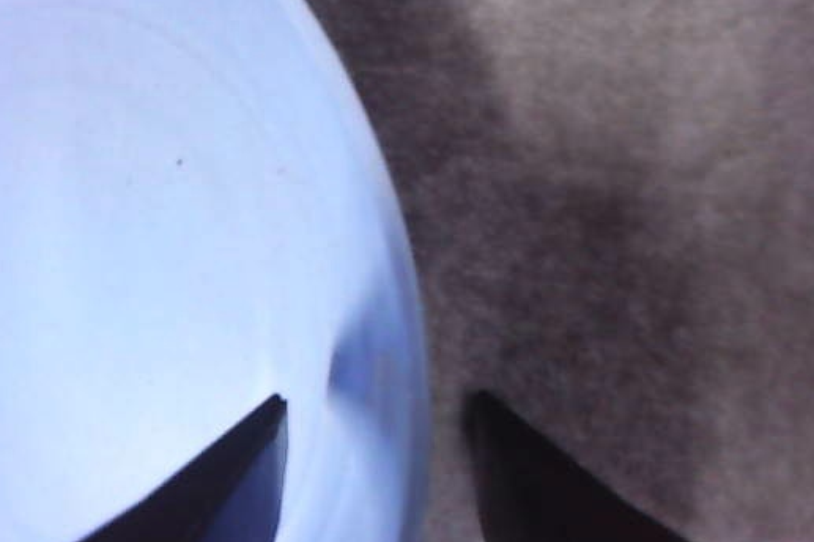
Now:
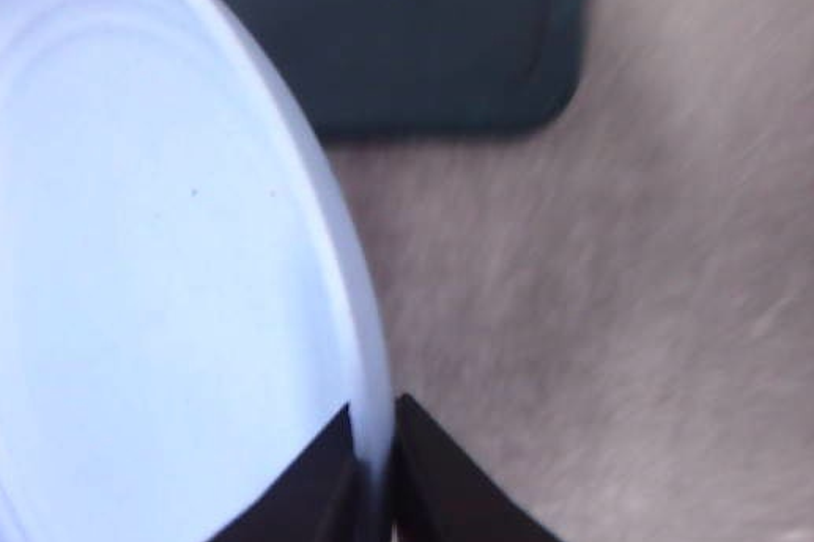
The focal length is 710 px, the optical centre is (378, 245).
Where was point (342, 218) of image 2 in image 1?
moved
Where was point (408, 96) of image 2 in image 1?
out of view
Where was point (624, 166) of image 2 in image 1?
out of view
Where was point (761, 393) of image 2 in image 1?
out of view
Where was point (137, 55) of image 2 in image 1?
out of view
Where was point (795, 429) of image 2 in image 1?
out of view
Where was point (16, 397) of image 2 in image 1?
out of view
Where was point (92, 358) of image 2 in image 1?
out of view
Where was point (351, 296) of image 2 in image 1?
moved
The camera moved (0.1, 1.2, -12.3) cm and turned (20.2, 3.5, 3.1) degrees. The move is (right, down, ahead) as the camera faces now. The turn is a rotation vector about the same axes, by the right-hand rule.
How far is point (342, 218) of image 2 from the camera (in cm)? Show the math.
Same point in image 1: it moved, so can't triangulate
Depth by eye ≈ 9.7 cm
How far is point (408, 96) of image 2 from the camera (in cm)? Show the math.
Same point in image 1: out of view, so can't triangulate
Depth by eye ≈ 25.0 cm
